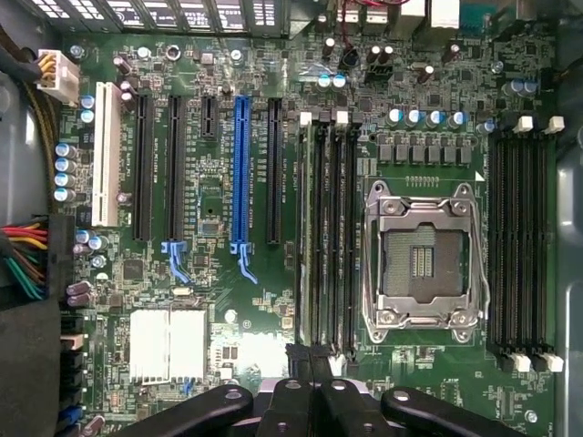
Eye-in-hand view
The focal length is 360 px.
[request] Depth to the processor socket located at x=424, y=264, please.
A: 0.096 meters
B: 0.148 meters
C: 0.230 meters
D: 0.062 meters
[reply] C
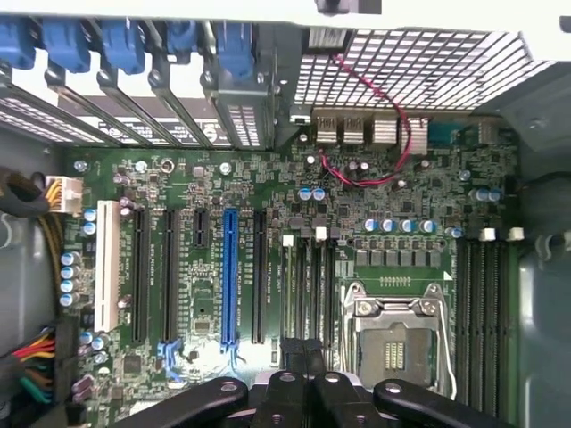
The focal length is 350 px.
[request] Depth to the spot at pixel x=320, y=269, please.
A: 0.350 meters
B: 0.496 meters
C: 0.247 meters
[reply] C
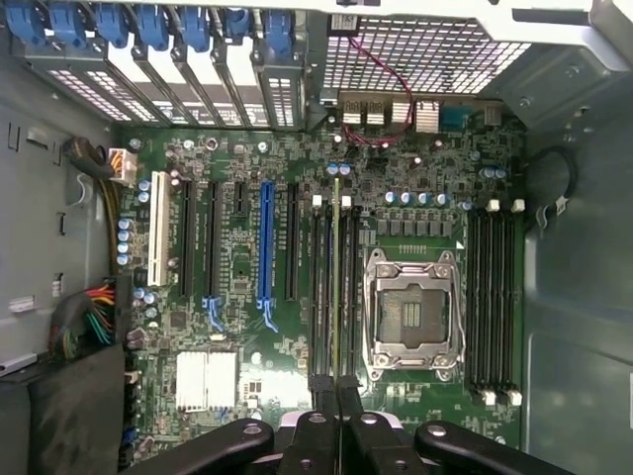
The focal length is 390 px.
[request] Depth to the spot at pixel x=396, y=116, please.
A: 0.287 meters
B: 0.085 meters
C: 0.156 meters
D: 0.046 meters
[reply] A
